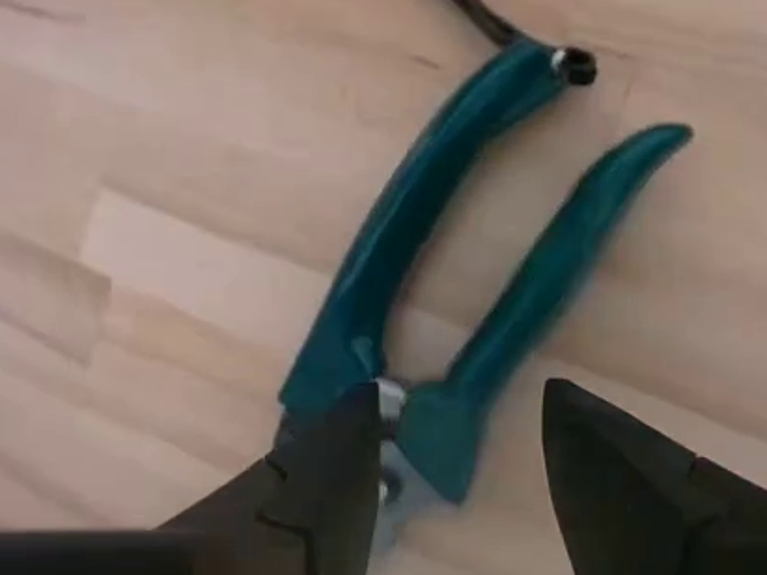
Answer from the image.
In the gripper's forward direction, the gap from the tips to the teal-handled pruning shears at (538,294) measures 2 cm.
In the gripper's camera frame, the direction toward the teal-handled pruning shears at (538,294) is up.
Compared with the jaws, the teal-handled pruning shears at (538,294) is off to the right.
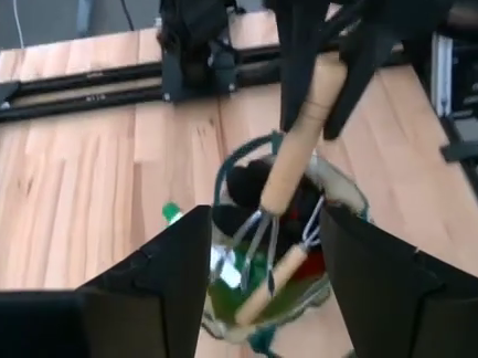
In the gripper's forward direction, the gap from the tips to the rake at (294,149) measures 8 cm.
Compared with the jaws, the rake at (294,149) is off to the right.
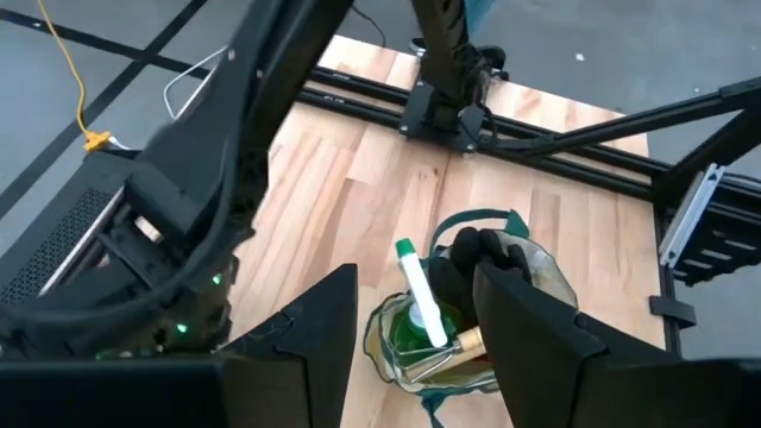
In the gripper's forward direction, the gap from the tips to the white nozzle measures 18 cm.
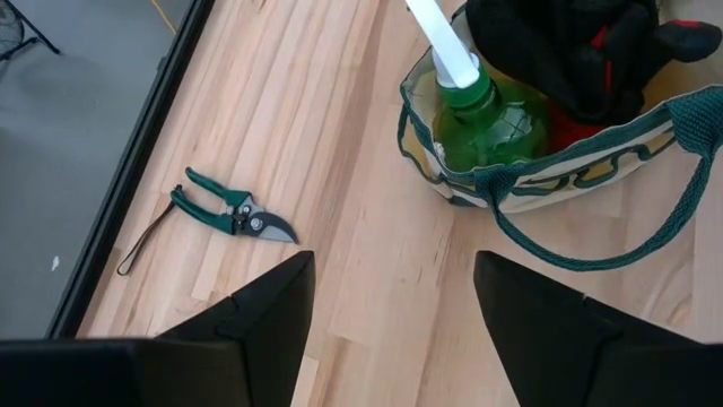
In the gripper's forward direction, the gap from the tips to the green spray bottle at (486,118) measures 15 cm.
